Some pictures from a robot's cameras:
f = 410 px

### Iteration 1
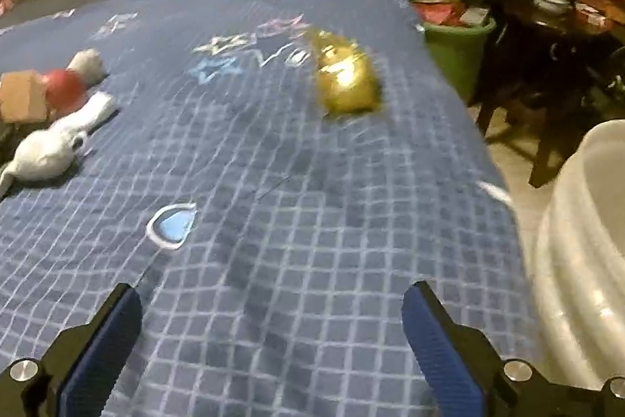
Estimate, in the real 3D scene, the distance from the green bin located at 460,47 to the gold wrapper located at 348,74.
Close to 98.5 cm.

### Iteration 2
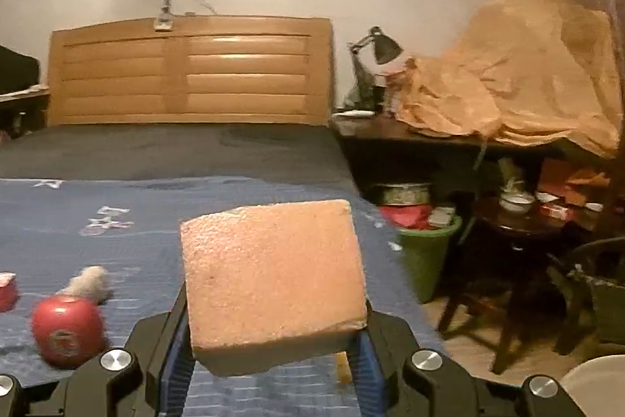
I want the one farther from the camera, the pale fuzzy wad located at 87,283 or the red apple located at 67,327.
The pale fuzzy wad lies farther out.
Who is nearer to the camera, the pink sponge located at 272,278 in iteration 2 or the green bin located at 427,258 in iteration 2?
The pink sponge sits closer.
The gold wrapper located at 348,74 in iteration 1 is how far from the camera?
Around 30.4 cm.
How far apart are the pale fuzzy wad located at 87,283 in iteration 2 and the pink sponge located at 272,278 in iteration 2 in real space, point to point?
My estimate is 43.7 cm.
